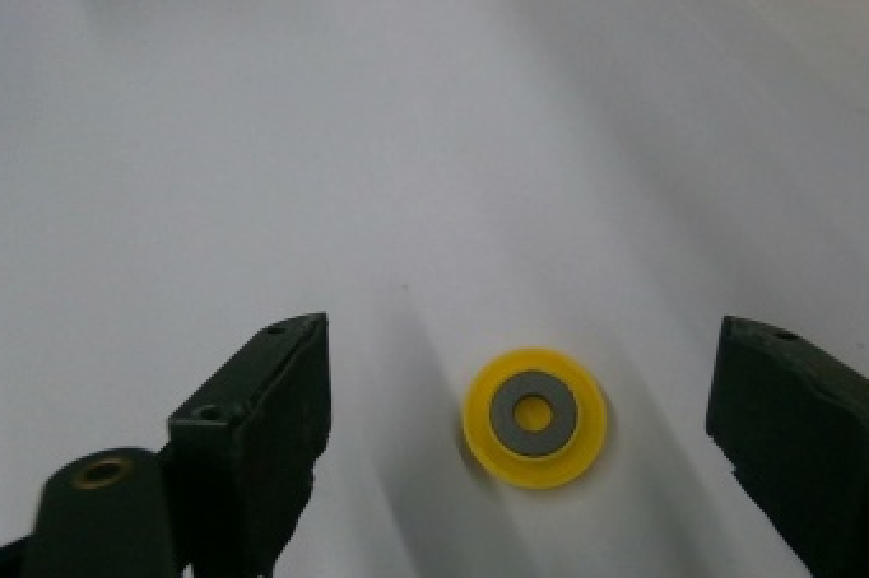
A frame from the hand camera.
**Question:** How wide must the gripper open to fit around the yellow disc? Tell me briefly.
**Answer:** Roughly 3.0 cm.

